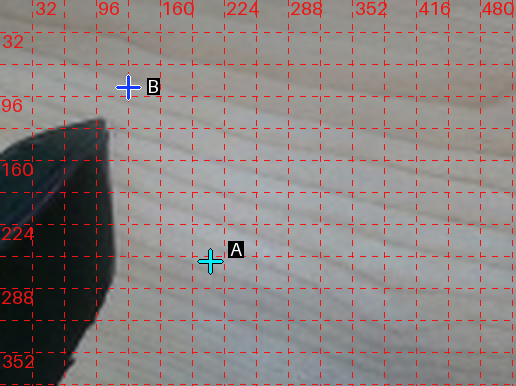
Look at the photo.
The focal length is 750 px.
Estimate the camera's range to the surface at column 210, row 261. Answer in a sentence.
It's about 15.5 centimeters away.
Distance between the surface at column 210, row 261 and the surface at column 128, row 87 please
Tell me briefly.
Around 6.3 centimeters, point to point.
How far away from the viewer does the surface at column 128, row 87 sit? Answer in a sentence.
The camera is 19.6 centimeters from the surface at column 128, row 87.
